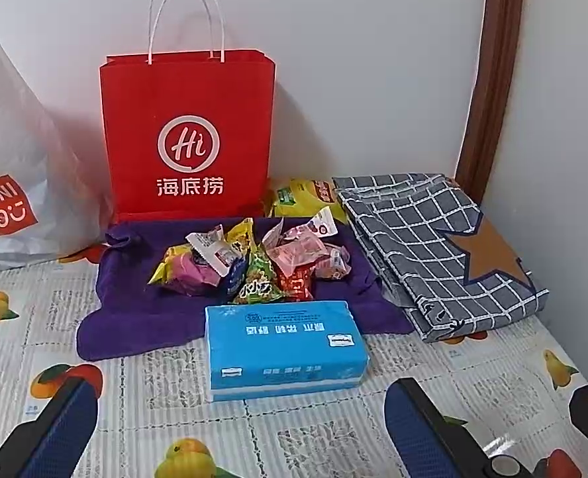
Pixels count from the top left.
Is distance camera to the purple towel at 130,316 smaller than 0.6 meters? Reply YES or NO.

YES

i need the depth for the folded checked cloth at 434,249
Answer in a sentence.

Looking through the camera, the folded checked cloth at 434,249 is about 0.620 meters away.

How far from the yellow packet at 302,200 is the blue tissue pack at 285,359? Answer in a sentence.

The 3D distance between the blue tissue pack at 285,359 and the yellow packet at 302,200 comes to 0.347 meters.

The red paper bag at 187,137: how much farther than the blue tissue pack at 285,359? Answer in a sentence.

The red paper bag at 187,137 is farther from the camera than the blue tissue pack at 285,359 by 0.161 meters.

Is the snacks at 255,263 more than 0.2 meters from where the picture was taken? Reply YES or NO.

YES

